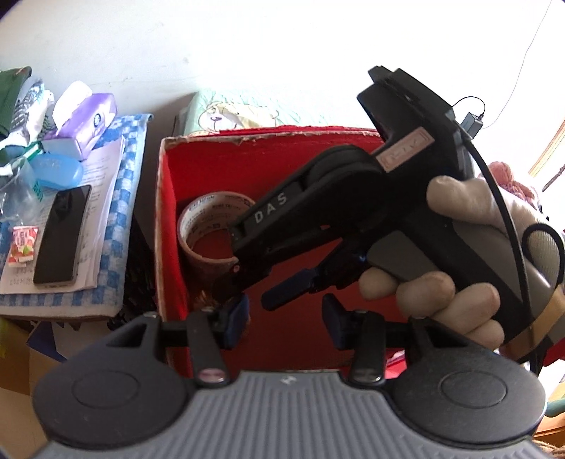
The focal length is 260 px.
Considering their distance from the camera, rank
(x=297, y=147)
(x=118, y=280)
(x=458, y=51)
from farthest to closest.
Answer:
(x=458, y=51)
(x=118, y=280)
(x=297, y=147)

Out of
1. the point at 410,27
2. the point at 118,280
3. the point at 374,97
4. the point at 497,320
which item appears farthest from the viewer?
the point at 410,27

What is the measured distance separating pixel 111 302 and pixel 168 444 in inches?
10.86

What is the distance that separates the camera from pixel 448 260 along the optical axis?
0.11m

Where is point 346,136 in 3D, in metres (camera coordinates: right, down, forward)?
(0.053, -0.096, 0.239)

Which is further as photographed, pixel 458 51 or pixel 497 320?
pixel 458 51

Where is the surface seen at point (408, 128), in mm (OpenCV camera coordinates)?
(57, -52, 111)

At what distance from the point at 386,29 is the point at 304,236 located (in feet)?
2.02

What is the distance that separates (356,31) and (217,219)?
20.72 inches

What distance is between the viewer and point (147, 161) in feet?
2.02

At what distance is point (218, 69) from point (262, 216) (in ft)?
1.71

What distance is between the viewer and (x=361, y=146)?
25.6 centimetres

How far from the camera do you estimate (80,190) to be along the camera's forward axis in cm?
29.8

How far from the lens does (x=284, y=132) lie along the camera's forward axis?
218 mm

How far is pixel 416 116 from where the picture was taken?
0.11m

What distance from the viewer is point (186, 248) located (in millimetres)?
211

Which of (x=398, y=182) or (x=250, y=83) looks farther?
(x=250, y=83)

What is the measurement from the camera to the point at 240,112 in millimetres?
456

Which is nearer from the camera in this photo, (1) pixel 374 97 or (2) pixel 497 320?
(2) pixel 497 320

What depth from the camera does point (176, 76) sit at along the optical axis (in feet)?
1.51

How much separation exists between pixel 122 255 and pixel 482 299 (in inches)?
13.82

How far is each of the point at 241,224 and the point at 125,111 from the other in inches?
23.20

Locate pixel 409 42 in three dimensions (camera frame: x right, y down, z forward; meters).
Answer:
(0.294, -0.480, 0.475)
